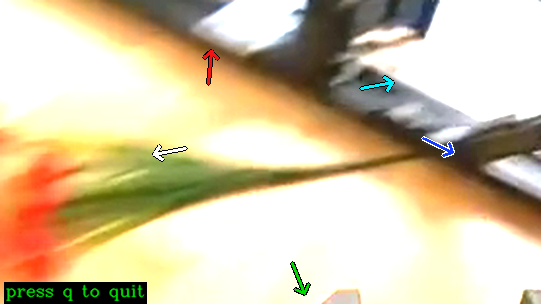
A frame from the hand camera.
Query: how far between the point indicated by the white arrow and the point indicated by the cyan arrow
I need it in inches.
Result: 8.0 inches
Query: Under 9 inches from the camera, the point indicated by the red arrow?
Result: nope
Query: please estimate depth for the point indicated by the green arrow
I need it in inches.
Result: 13.5 inches
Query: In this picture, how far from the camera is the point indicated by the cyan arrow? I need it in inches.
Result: 19.8 inches
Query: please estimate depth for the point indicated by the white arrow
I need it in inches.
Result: 15.9 inches
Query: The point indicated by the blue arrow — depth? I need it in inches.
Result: 17.9 inches
